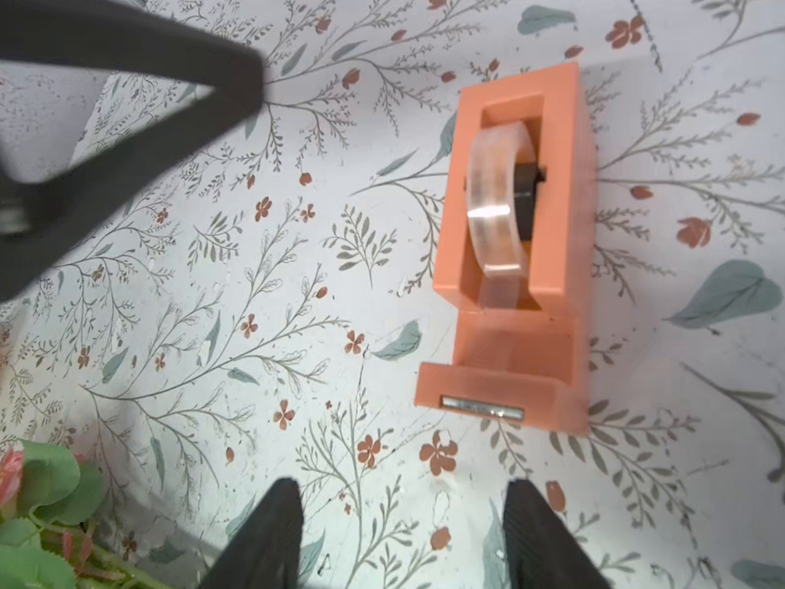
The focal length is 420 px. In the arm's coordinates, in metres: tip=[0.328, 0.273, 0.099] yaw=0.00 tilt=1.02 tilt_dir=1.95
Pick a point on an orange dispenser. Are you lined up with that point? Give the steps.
Orange dispenser: at (506, 323)
Where the gripper would land if it went straight down: (519, 497)
Offset right in the image ≈ 0.011 m (as if seen from straight overhead; perspective puts the point's pixel left of the landing spot)
Offset up in the image ≈ 0.052 m
Image right, in the arm's axes = (cos(yaw), sin(yaw)) = (cos(0.00), sin(0.00)) = (1.000, 0.000)
Image up, in the arm's axes = (-sin(yaw), cos(yaw)) = (0.000, 1.000)
Move = offset right × image right + offset up × image up = 0.011 × (1.000, 0.000) + 0.052 × (0.000, 1.000) = (0.011, 0.052) m
Goal = tip + move = (0.328, 0.273) + (0.011, 0.052) = (0.339, 0.325) m
Length of the move = √(0.011² + 0.052²) = 0.053 m
Lined up (within 0.02 m)? 0.053 ≥ 0.02, so no
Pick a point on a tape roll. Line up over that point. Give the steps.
Tape roll: at (502, 144)
Where the gripper would land if it went straight down: (519, 497)
Offset right in the image ≈ 0.027 m (as if seen from straight overhead; perspective puts the point's pixel left of the landing spot)
Offset up in the image ≈ 0.092 m
Image right, in the arm's axes = (cos(yaw), sin(yaw)) = (cos(0.00), sin(0.00)) = (1.000, 0.000)
Image up, in the arm's axes = (-sin(yaw), cos(yaw)) = (0.000, 1.000)
Move = offset right × image right + offset up × image up = 0.027 × (1.000, 0.000) + 0.092 × (0.000, 1.000) = (0.027, 0.092) m
Goal = tip + move = (0.328, 0.273) + (0.027, 0.092) = (0.355, 0.365) m
Length of the move = √(0.027² + 0.092²) = 0.096 m
Lined up before moving (within 0.02 m)? 0.096 ≥ 0.02, so no
